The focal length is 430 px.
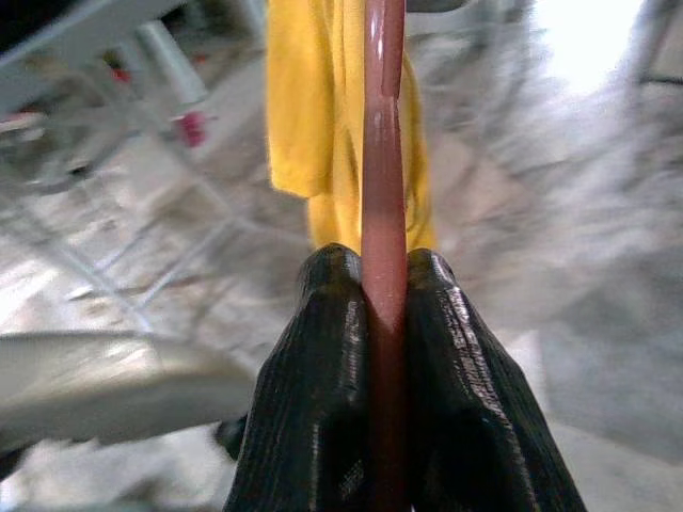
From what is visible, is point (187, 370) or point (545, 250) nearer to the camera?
point (187, 370)

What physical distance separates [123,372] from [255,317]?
2.282 ft

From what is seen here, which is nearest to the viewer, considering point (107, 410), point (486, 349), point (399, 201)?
point (486, 349)

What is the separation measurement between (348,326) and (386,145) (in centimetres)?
4.6

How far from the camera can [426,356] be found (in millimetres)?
63

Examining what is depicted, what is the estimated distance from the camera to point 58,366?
0.325 meters

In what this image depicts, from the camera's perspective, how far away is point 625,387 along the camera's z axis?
80.5 centimetres

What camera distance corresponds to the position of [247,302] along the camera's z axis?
1087mm

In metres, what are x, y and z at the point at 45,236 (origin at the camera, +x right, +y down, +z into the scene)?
(-0.621, -0.022, 0.884)

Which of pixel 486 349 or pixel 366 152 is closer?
pixel 486 349

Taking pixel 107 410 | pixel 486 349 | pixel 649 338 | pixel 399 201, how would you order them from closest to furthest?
pixel 486 349 → pixel 399 201 → pixel 107 410 → pixel 649 338

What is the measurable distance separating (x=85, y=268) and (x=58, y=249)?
0.066 metres

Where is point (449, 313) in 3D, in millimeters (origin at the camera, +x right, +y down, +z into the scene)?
(16, 10, 68)

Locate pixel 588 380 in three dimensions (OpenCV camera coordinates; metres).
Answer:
(0.462, 0.254, 0.817)

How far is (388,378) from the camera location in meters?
0.068

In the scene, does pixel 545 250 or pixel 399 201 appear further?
pixel 545 250

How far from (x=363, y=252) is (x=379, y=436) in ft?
0.107

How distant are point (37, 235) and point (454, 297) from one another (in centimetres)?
106.6

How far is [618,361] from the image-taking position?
821 millimetres

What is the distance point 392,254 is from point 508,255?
95.4cm

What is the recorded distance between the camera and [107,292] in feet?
3.227

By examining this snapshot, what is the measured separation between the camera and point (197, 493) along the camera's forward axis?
0.864m

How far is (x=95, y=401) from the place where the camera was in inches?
13.38
